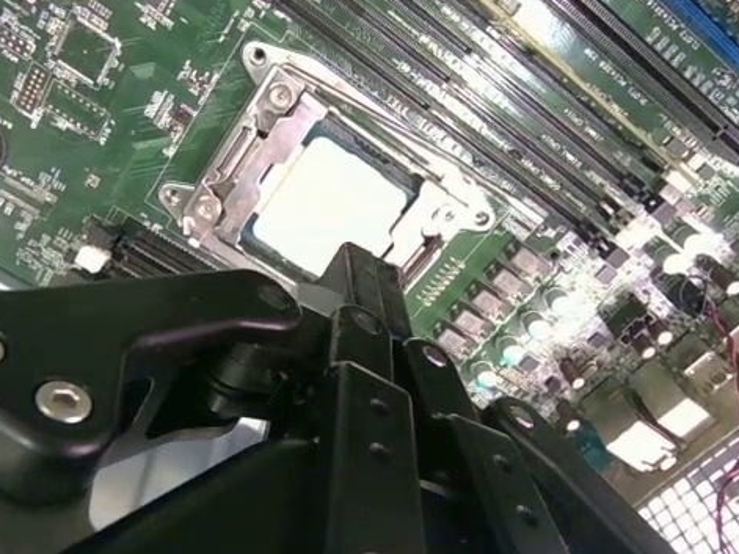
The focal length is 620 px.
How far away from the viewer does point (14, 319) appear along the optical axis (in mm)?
74

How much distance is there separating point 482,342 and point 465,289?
0.086 ft

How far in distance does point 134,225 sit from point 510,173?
13.3 centimetres

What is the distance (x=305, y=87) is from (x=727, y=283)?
166 millimetres

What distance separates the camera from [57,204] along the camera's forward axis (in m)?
0.216

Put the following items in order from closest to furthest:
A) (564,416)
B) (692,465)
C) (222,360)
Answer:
(222,360)
(692,465)
(564,416)

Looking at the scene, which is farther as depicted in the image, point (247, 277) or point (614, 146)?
point (614, 146)

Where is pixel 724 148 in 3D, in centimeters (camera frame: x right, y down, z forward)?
(11.5, -4.2, 21.4)

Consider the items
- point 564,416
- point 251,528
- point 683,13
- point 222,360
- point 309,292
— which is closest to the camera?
point 251,528

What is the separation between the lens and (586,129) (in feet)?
0.706

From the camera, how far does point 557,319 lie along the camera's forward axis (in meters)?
0.251

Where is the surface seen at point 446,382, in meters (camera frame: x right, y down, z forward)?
(0.015, 0.020, 0.119)

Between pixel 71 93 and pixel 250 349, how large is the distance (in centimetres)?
14.3

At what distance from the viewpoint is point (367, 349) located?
11.4cm

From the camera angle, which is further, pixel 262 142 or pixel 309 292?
pixel 262 142

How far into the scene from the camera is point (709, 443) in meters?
0.240

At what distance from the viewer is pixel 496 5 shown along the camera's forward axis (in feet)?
0.645

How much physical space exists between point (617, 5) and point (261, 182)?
0.406ft

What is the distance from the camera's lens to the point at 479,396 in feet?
0.872

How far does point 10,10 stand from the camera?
7.38 inches

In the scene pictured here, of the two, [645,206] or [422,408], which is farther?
[645,206]

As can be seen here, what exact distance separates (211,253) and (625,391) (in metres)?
0.173

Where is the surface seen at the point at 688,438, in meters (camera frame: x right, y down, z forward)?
(0.122, 0.062, 0.244)
